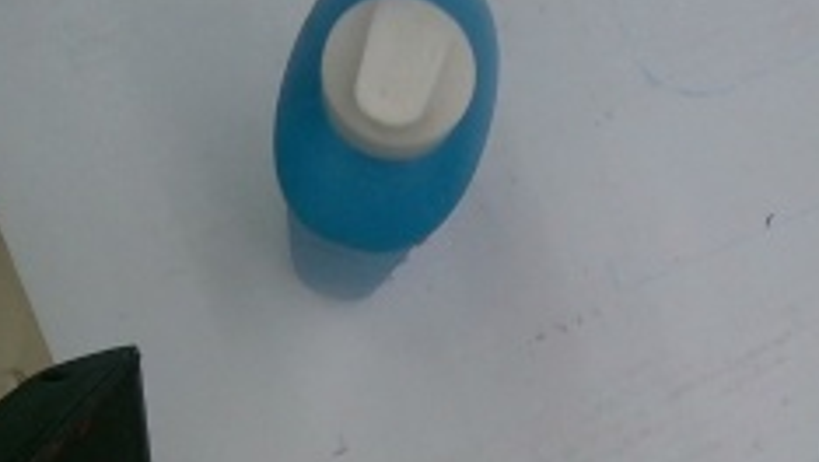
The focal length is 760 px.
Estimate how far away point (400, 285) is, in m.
0.348
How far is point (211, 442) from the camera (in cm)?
33.6
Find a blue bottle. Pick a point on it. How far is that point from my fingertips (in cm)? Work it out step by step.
Where the fingertips would meet: pixel (471, 393), depth ≈ 11.2 cm
Blue bottle: pixel (393, 61), depth ≈ 15.0 cm
Ahead = object depth - fingertip depth = 15.0 - 11.2 = 3.8 cm
Right of the fingertips ≈ -1.2 cm
Down from the fingertips ≈ -6.3 cm
Total distance = √(ahead² + right² + down²) = √(3.8² + (-1.2)² + (-6.3)²) = 7.5 cm
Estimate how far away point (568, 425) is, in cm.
35.7
